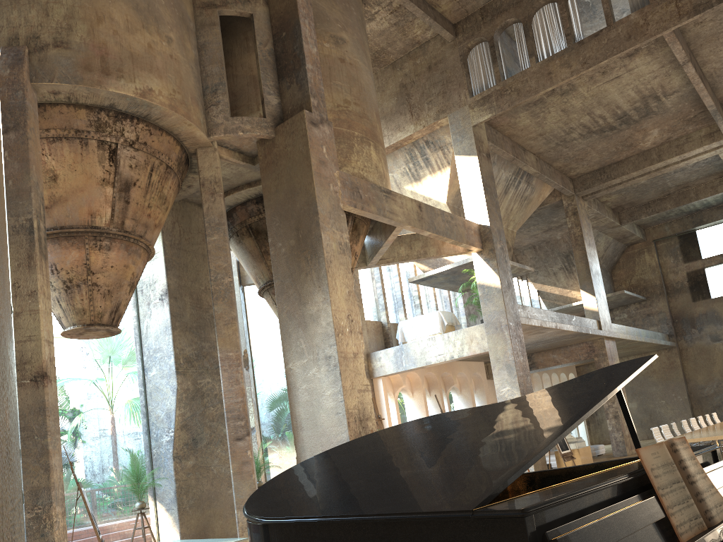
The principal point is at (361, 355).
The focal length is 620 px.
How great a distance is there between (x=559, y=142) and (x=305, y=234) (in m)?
12.0

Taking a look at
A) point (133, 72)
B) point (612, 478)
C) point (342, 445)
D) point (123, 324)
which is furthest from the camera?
point (123, 324)

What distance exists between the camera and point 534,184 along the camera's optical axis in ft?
66.0

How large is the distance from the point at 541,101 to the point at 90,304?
40.1ft

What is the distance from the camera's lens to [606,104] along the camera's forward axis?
16285 millimetres

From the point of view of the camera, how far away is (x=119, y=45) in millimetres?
8079

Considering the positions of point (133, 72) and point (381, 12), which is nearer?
point (133, 72)

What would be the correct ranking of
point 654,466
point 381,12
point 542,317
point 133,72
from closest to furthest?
point 654,466 → point 133,72 → point 381,12 → point 542,317

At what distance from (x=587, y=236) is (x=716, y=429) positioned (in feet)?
31.5

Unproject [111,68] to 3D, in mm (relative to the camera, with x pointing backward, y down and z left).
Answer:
(-7946, -3674, 3196)

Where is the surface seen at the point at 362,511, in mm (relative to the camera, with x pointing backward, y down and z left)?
(-1463, 369, -2)

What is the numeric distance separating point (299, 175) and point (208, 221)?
1555mm

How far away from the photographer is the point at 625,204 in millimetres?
24382

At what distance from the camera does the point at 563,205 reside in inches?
834

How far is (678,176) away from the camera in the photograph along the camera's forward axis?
22152 millimetres

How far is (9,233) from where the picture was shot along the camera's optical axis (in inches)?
279

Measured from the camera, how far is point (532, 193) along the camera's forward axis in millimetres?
20300

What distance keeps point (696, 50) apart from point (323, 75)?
9.06 m

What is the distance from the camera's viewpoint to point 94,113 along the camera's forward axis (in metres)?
8.17

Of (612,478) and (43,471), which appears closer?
(612,478)

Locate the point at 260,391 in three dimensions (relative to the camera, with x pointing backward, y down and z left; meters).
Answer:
(-51.77, 3.04, 8.39)

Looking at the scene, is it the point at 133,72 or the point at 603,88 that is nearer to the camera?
the point at 133,72

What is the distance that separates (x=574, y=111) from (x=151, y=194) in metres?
12.1
